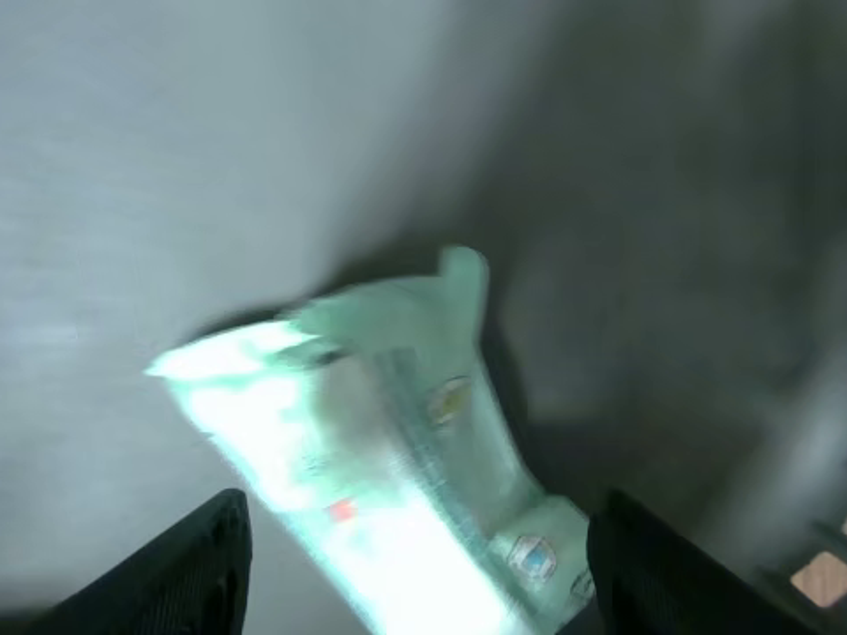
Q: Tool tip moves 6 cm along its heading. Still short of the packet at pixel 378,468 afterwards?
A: No
